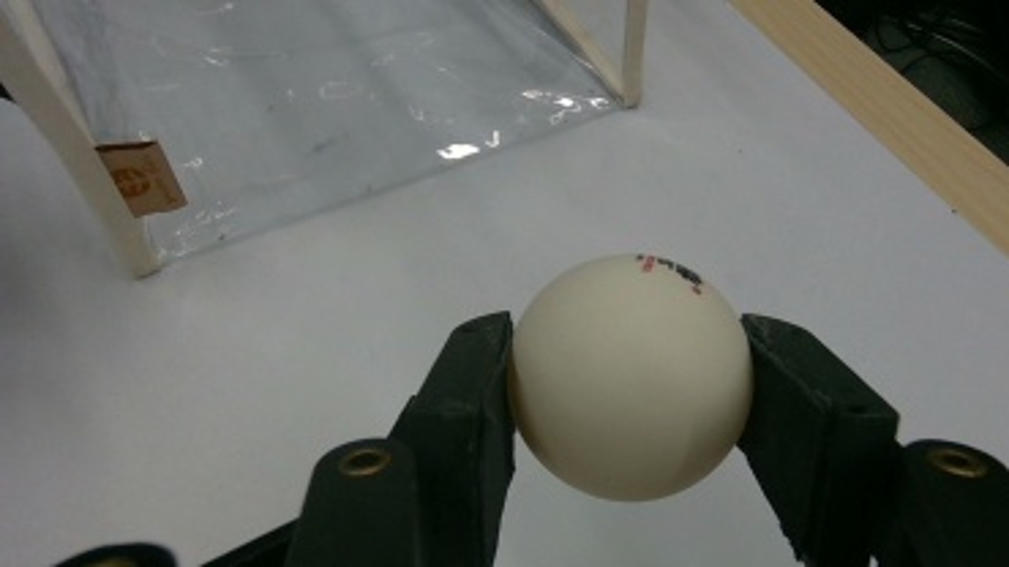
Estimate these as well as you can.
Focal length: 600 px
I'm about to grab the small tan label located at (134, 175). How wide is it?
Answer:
About 1.9cm.
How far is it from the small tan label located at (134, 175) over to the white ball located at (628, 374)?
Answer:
About 21.0cm.
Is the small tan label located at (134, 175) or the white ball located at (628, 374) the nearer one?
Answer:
The white ball.
